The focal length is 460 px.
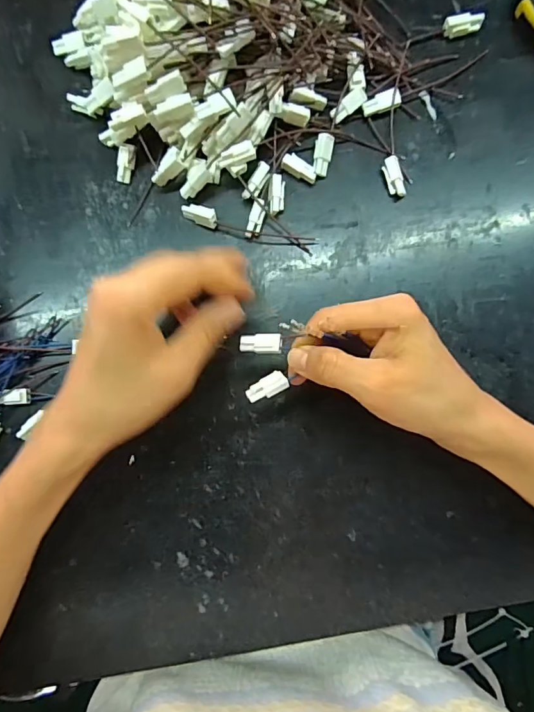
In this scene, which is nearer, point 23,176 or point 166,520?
point 166,520

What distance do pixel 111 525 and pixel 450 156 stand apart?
0.343 meters

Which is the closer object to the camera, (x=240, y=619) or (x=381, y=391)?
(x=381, y=391)

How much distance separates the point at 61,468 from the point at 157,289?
0.343 ft

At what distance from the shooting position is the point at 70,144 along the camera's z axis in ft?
1.127

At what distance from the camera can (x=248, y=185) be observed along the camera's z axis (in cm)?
31.9

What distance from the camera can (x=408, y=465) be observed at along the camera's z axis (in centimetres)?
29.9

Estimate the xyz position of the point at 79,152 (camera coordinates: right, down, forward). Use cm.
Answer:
(-13.5, -14.5, 34.4)

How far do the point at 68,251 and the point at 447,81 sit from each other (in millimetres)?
289

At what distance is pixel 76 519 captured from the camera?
31.1cm

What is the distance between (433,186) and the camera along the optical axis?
32.5 centimetres

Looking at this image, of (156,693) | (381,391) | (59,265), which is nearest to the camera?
(381,391)

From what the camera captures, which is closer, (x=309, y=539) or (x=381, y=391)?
(x=381, y=391)

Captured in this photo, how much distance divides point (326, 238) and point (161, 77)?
14.1 centimetres

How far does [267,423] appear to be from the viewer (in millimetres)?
310

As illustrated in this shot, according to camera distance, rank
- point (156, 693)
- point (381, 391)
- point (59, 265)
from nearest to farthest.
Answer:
point (381, 391)
point (156, 693)
point (59, 265)

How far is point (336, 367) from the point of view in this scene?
0.802 ft

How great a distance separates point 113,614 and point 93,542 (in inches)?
1.96

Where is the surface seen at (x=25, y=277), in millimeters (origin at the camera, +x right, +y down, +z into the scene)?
(-173, -55, 334)

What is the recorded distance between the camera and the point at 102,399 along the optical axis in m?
0.228

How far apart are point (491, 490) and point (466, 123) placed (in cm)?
24.9

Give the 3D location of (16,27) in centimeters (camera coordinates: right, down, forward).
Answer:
(-18.4, -23.9, 35.6)

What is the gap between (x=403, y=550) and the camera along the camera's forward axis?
0.968 feet
